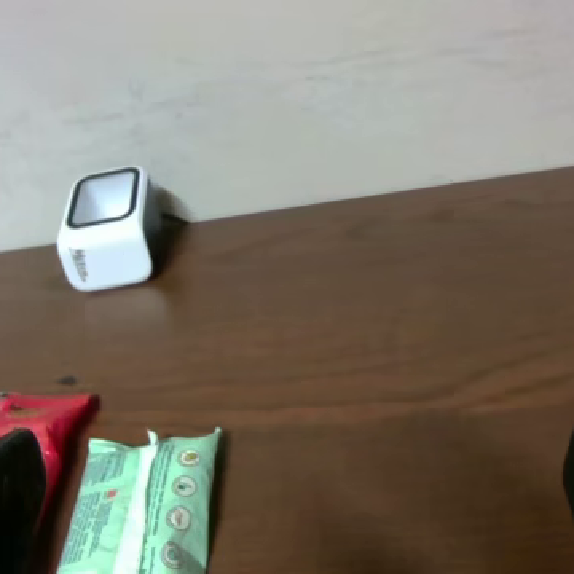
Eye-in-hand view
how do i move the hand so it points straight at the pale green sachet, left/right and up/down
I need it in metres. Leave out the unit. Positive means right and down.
(-0.078, +0.138)

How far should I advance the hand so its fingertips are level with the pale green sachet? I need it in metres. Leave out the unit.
0.110

